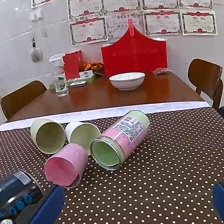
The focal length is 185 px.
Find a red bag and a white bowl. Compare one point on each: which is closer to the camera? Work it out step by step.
Red bag: pixel (134, 53), depth ≈ 109.2 cm
White bowl: pixel (127, 80), depth ≈ 78.1 cm
Comparison: 78.1 < 109.2
Answer: white bowl
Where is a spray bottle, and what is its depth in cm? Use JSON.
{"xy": [60, 80], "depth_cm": 85.2}
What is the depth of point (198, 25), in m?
1.171
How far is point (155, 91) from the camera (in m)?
0.771
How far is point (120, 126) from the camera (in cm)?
35.7
